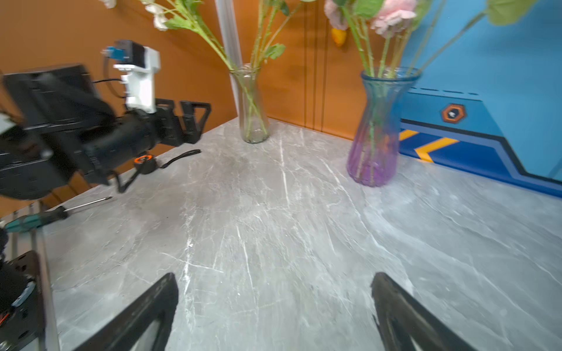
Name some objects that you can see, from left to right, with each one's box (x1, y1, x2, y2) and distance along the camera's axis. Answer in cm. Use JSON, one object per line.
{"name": "white artificial flower", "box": [145, 4, 168, 31], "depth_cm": 54.8}
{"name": "clear glass vase", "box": [230, 64, 270, 143], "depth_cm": 63.7}
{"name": "pink artificial flower", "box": [324, 0, 348, 30], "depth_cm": 39.8}
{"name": "clear glass vase", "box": [347, 67, 420, 187], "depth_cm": 42.4}
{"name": "pink artificial flower", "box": [371, 0, 417, 37], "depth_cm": 35.6}

